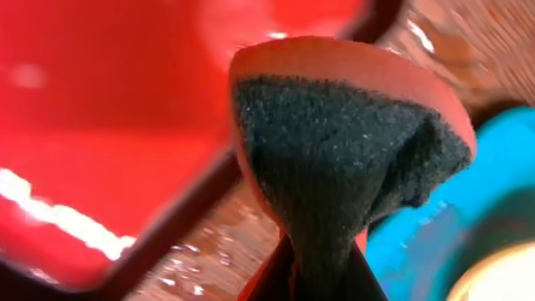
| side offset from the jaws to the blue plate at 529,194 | right 17cm |
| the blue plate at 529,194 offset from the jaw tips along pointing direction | 17cm |
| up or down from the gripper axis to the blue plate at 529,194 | down |
